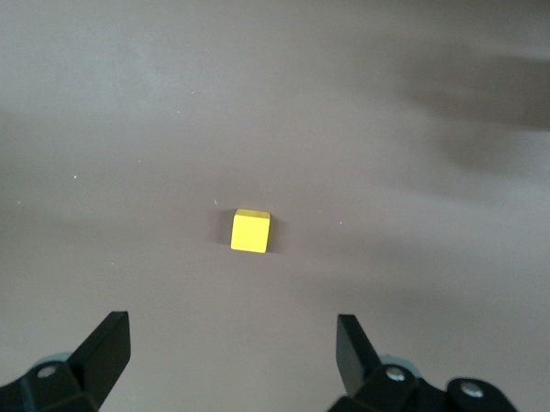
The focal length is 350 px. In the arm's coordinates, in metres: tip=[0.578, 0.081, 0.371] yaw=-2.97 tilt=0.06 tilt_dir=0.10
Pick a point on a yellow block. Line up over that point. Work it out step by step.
Yellow block: pixel (250, 231)
Spot straight below the gripper: (264, 205)
Error right in the image ≈ -0.018 m
Error up in the image ≈ -0.030 m
Image right, in the arm's axes = (cos(yaw), sin(yaw)) = (cos(-2.97), sin(-2.97)) = (-0.985, -0.171)
Image up, in the arm's axes = (-sin(yaw), cos(yaw)) = (0.171, -0.985)
Move = error right × image right + error up × image up = -0.018 × (-0.985, -0.171) + (-0.030) × (0.171, -0.985) = (0.013, 0.033) m
Target = tip + move = (0.578, 0.081) + (0.013, 0.033) = (0.591, 0.114) m
Distance to move = √(0.013² + 0.033²) = 0.035 m
Lined up already (within 0.02 m)? 0.035 ≥ 0.02, so no
